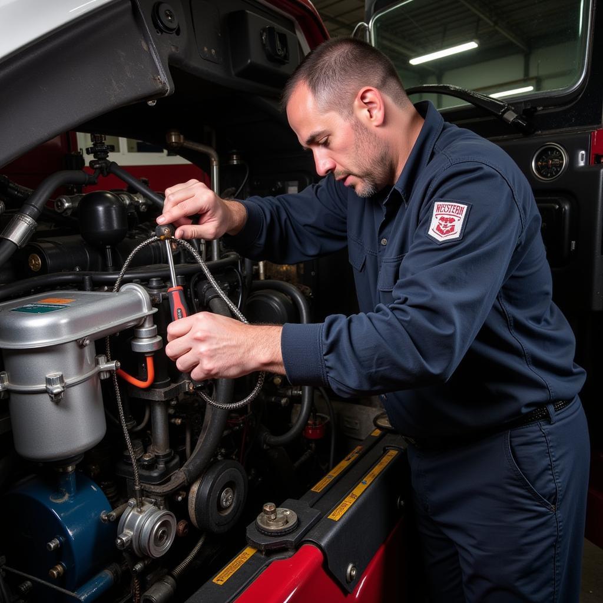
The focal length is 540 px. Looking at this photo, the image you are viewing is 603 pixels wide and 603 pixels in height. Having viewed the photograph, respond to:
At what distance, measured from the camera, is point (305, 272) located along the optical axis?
1.96 m

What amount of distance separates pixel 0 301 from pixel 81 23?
0.57 m

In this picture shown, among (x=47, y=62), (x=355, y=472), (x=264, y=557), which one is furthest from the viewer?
(x=355, y=472)

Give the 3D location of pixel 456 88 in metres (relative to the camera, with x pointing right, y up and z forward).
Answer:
(0.47, 0.65, 1.65)

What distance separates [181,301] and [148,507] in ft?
1.51

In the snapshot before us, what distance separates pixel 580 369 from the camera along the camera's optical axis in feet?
4.32

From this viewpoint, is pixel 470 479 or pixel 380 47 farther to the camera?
pixel 380 47

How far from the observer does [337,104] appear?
1.17 metres

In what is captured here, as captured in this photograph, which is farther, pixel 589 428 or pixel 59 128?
pixel 589 428

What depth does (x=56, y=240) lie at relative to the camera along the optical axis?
51.4 inches

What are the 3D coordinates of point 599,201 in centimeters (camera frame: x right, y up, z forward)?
(82, 28, 149)

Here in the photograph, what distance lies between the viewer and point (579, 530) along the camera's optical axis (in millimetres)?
1317

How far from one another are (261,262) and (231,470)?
33.9 inches

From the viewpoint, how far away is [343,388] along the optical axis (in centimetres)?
90

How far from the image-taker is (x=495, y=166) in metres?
1.00

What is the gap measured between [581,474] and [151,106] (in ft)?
5.01

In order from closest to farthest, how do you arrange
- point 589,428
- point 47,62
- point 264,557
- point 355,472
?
1. point 47,62
2. point 264,557
3. point 355,472
4. point 589,428

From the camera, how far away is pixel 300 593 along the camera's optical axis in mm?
1008

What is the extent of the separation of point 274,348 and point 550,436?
0.71 m

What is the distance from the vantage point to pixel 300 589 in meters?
1.00

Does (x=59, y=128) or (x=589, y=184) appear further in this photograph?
(x=589, y=184)

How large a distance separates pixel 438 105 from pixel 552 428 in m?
1.25

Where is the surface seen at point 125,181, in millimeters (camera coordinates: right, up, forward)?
(-459, 314, 1407)
